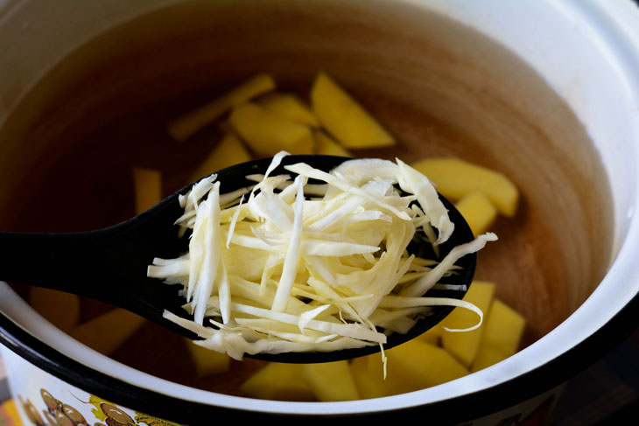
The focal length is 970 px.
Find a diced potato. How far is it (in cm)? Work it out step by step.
Position in the image: (470, 181)
Opposite edges: (415, 163), (517, 199)
Size in the image = √((517 - 415)² + (199 - 163)²) = 108 px
True size ≈ 4.0 cm
Distance from the camera = focal length · true size / size in the image = 970 · 4.0 / 108 = 35.9 cm
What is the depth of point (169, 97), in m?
0.371
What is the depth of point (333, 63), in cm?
37.6
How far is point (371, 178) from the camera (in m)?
0.290
